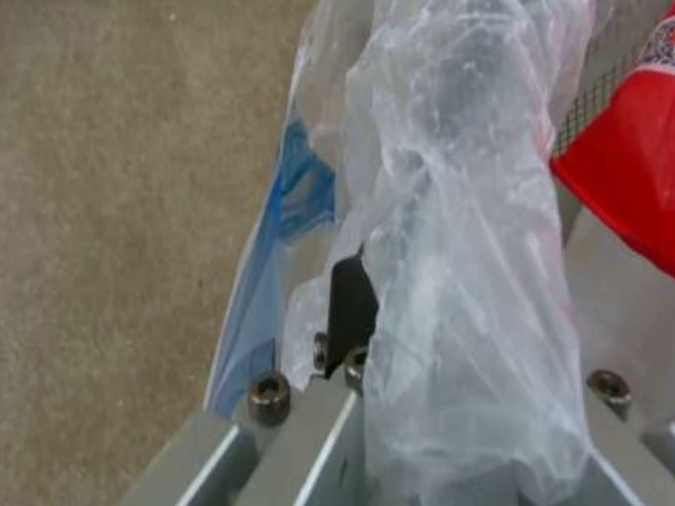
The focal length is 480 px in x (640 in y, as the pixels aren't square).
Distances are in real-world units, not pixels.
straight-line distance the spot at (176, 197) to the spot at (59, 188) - 0.10 metres
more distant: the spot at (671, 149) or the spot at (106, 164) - the spot at (106, 164)
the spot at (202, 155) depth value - 0.49 metres
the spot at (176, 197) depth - 0.46 metres
